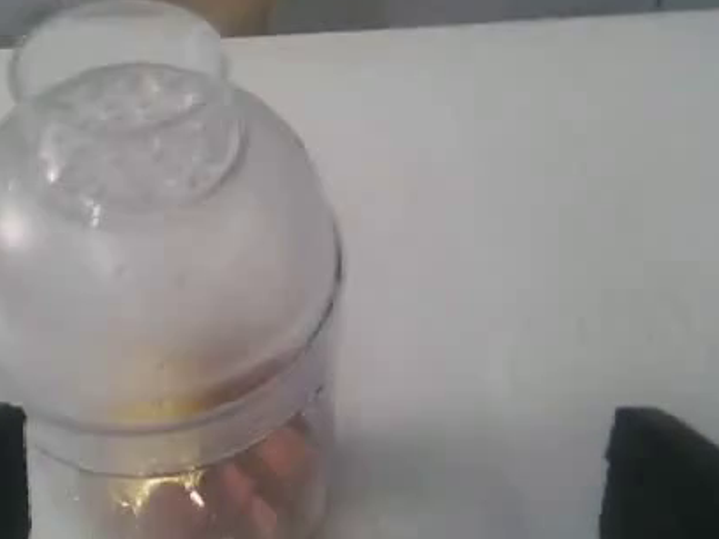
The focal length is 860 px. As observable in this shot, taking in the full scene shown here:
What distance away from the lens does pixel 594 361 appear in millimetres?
386

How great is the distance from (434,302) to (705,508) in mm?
307

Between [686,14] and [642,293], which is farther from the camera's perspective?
[686,14]

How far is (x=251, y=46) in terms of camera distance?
0.54 metres

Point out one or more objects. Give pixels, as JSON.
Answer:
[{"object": "cap", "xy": [138, 191]}]

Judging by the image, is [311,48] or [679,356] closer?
[679,356]

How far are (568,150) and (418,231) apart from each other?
10.6 centimetres

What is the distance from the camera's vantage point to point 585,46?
1.794 feet

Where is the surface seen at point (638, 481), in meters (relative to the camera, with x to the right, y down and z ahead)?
(0.034, 0.026, 0.112)

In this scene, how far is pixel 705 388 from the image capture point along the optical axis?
0.38 meters

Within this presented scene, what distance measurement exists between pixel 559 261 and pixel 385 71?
0.564 ft

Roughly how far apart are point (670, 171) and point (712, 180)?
21 mm

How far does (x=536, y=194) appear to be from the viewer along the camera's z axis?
1.494 feet

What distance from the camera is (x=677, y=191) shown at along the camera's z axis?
46.1 centimetres

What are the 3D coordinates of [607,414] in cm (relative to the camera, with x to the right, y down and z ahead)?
(10.1, 5.9, 36.9)

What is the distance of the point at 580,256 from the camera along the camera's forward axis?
0.43 meters

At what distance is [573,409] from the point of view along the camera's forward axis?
37.0 cm
